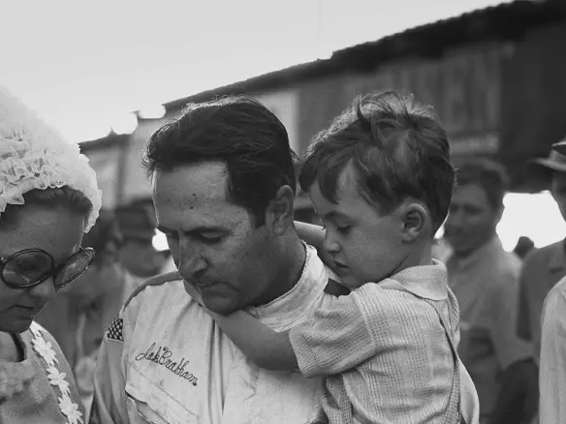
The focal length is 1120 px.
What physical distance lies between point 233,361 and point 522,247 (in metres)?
6.49

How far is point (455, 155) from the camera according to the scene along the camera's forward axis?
11.1 m

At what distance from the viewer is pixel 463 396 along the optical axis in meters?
3.01

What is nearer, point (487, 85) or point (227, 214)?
point (227, 214)

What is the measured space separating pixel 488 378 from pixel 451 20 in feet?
18.2

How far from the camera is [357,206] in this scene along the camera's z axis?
3.08 meters

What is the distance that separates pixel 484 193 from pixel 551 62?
12.5 ft

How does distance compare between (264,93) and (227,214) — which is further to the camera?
(264,93)

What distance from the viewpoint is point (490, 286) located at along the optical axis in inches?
263

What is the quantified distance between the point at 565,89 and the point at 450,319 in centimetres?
756

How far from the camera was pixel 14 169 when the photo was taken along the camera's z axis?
2.94 m

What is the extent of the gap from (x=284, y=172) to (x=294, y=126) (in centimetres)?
1095

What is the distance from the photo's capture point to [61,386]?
125 inches

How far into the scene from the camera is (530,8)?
10.5 metres

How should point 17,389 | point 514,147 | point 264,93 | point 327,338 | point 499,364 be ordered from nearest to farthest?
point 17,389 → point 327,338 → point 499,364 → point 514,147 → point 264,93

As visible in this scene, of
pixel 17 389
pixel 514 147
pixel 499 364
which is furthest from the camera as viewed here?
pixel 514 147

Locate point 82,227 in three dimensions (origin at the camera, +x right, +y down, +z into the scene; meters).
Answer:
(-0.56, 0.04, 3.12)

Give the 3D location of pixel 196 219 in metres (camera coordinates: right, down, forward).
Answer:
(-0.23, 0.02, 3.01)

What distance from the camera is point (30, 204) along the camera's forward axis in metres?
2.97

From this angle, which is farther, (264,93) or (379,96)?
(264,93)

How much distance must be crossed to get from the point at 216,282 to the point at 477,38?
8.72 metres

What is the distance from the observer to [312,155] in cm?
317

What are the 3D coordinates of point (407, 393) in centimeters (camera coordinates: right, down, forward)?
(32, 46, 284)
